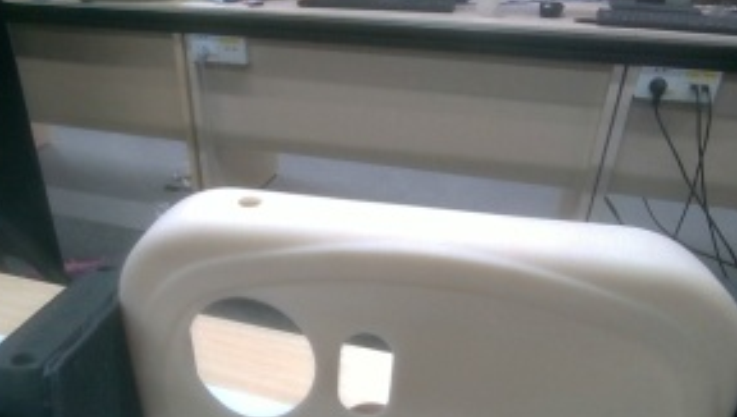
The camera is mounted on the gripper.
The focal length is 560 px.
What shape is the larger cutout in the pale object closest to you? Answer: The larger cutout is roughly circular.
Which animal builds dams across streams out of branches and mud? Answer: Beavers build dams out of branches and mud.
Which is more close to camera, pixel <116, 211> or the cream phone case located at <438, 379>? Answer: the cream phone case located at <438, 379>
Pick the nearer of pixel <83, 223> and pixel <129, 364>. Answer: pixel <129, 364>
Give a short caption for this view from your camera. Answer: Pale case held up in an office
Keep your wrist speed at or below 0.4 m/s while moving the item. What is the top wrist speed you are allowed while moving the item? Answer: Your wrist speed may be at most 0.4 m/s.
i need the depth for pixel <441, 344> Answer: 6.9 cm
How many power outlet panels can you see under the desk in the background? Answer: There are two outlet panels visible.
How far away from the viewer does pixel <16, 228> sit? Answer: 142.0 cm
